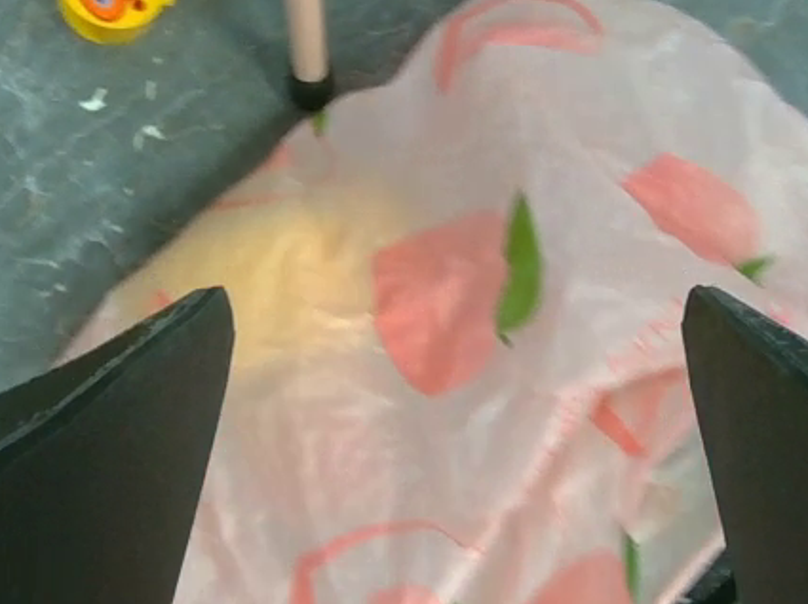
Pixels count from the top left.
How far does the hand need to go straight ahead to be even with the bag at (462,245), in cm? Format: JSON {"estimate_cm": 9.4}
